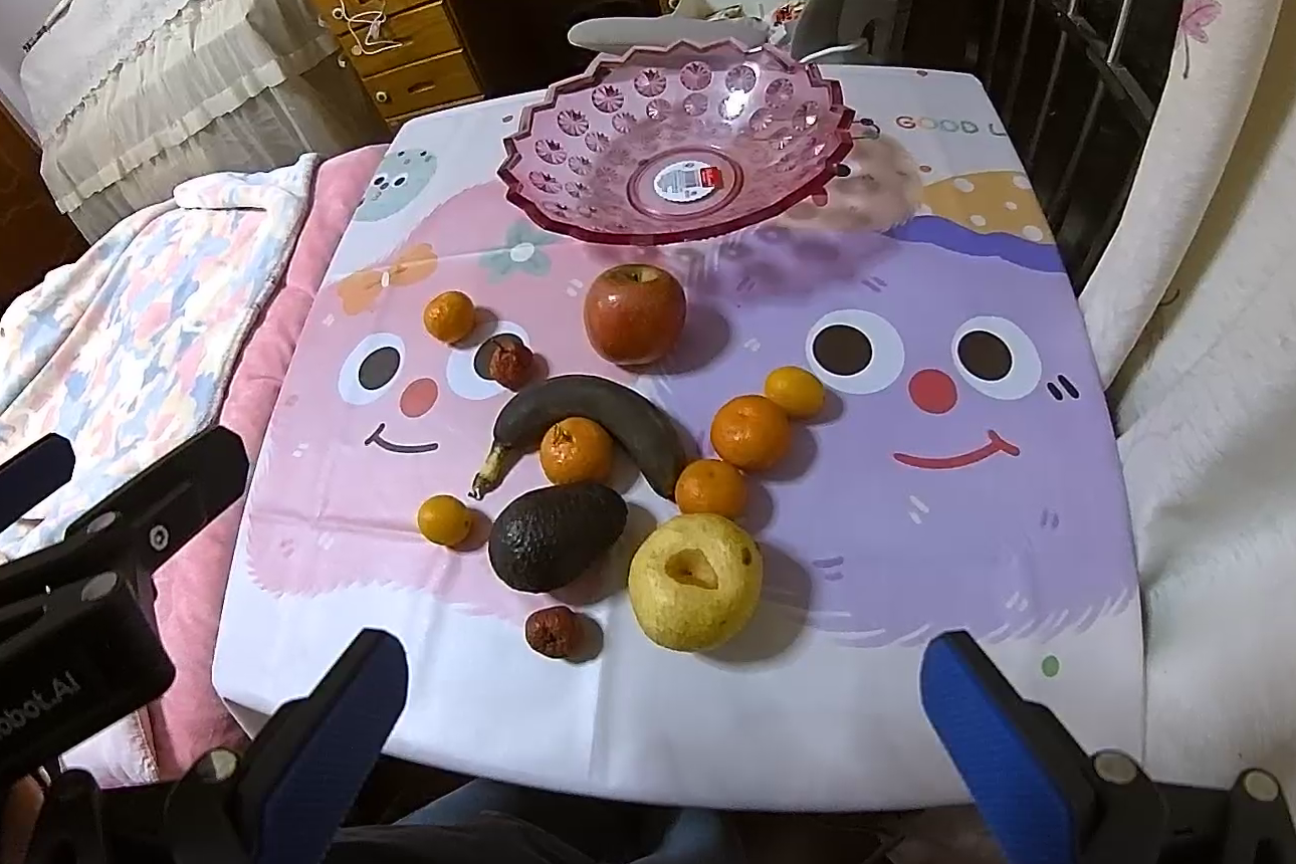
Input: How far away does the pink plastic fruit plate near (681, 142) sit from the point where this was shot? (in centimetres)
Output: Around 49.7cm.
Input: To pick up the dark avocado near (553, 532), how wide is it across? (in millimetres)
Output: I'd put it at 53mm.
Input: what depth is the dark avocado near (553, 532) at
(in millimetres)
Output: 321mm.
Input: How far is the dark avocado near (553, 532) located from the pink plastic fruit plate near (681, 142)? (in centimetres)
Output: Approximately 37.2cm.
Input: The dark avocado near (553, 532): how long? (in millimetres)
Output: 79mm or so.
